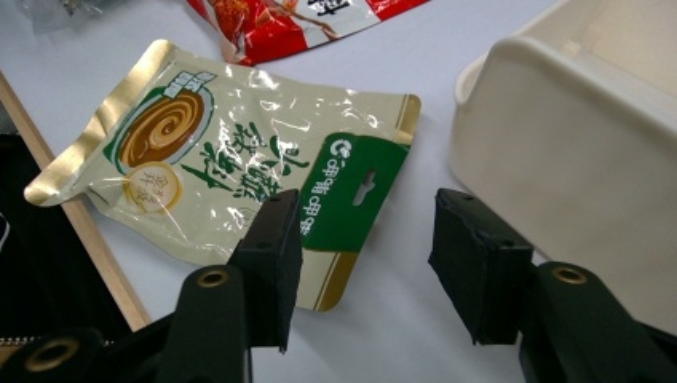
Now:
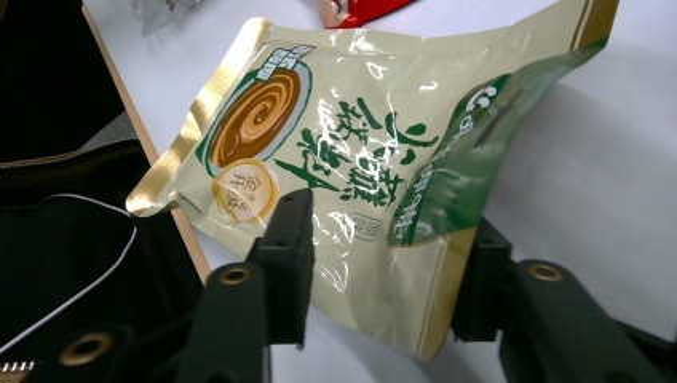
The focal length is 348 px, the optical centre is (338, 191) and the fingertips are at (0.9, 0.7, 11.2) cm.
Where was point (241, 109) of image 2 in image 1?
[150, 119]
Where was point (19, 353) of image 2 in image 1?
out of view
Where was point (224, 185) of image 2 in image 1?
[134, 182]
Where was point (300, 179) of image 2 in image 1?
[202, 180]
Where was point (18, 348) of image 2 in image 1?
out of view
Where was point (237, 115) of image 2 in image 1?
[145, 124]
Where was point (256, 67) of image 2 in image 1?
[162, 85]
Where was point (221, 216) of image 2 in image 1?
[129, 207]
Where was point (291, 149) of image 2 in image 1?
[194, 156]
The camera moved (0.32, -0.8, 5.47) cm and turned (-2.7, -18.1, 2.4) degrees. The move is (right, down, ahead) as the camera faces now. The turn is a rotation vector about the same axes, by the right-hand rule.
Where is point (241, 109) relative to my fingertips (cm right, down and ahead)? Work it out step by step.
Match in image 1: (150, 119)
Lens distortion: small
Without the rotation = (150, 119) rotated by (2.7, 18.1, -2.4) degrees = (271, 115)
Disparity in x = 271 - 241 = 30 px
Pixels from centre = 271 - 338 = -67 px
Depth = (focal length * move right - pixels from centre * move ahead) / disparity = (348 * 0.32 - (-67) * 5.47) / 30 = (111.36 - (-366.49)) / 30 = 477.85 / 30 = 15.9 cm
Right of the camera = (x - centre x) * depth / focal length = (241 - 338) * 15.9 / 348 = -4.4 cm
Down from the camera = (y - centre y) * depth / focal length = (109 - 191) * 15.9 / 348 = -3.7 cm
Offset = (right, down, depth) - fingertips = (-4.4, -3.7, 15.9) - (0.9, 0.7, 11.2) = (-5.3, -4.4, 4.7) cm
Between the fingers? no
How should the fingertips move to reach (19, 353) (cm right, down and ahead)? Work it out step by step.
Match in image 1: out of view, so can't triangulate
Depth by eye ≈ 15.3 cm
Right of the camera = (x - centre x) * depth / focal length = (19 - 338) * 15.3 / 348 = -14.0 cm
Down from the camera = (y - centre y) * depth / focal length = (353 - 191) * 15.3 / 348 = 7.1 cm
Offset = (right, down, depth) - fingertips = (-14.0, 7.1, 15.3) - (0.9, 0.7, 11.2) = (-14.9, 6.4, 4.1) cm
Between the fingers? no
